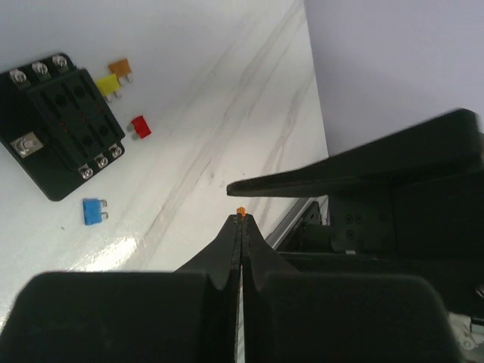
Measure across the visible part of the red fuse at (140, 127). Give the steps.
Actual size ≈ 1.8 cm
Edge pixels: (135, 117), (145, 136)
Size in pixels = √((145 − 135)² + (136 − 117)²) = 21 px
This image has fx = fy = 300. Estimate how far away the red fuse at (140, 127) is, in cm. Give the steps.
Distance from the camera = focal length × actual size / size in pixels = 300 × 1.8 / 21 = 25.7 cm
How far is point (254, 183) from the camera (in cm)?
16.6
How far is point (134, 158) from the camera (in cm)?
26.3
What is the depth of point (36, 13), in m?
0.20
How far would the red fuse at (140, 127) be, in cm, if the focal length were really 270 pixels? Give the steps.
Distance from the camera = focal length × actual size / size in pixels = 270 × 1.8 / 21 = 23.1 cm
